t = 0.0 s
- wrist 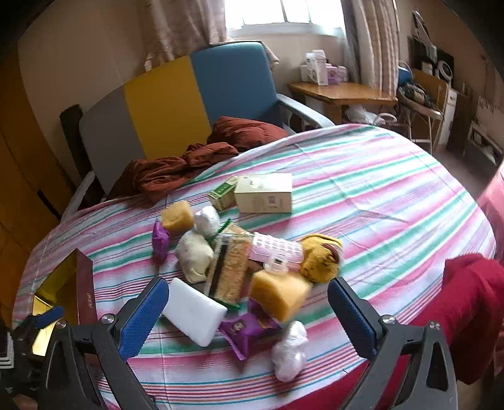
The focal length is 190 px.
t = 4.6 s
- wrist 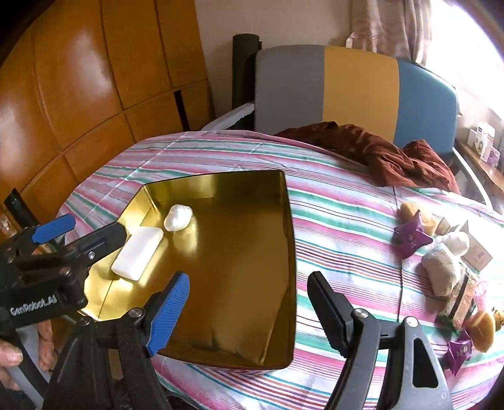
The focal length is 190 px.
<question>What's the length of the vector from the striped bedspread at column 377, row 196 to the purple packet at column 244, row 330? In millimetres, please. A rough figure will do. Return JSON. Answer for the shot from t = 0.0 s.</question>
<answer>{"result_mm": 341}</answer>
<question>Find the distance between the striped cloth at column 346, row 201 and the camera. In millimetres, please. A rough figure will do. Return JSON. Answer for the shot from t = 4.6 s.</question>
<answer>{"result_mm": 311}</answer>
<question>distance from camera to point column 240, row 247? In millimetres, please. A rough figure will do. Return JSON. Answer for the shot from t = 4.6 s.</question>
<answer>{"result_mm": 276}</answer>
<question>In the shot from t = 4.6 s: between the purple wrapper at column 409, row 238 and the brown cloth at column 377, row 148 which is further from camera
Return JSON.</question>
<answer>{"result": "brown cloth"}</answer>
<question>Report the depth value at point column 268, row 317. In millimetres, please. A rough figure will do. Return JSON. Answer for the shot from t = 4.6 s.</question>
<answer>{"result_mm": 201}</answer>
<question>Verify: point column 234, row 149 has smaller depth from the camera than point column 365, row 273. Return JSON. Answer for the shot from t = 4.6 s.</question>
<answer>{"result": false}</answer>
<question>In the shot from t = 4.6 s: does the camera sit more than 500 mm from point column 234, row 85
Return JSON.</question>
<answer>{"result": true}</answer>
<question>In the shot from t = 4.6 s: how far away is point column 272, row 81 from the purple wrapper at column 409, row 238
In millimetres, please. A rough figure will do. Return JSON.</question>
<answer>{"result_mm": 984}</answer>
